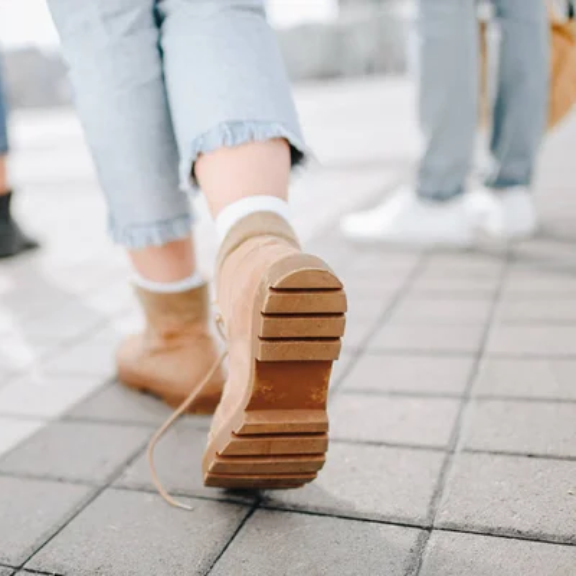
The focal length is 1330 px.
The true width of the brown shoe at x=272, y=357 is 0.09 m.
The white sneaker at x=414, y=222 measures 0.10 m across.
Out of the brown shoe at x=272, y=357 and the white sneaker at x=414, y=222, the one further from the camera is the white sneaker.
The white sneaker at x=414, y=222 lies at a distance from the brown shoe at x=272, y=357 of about 1.22 m.
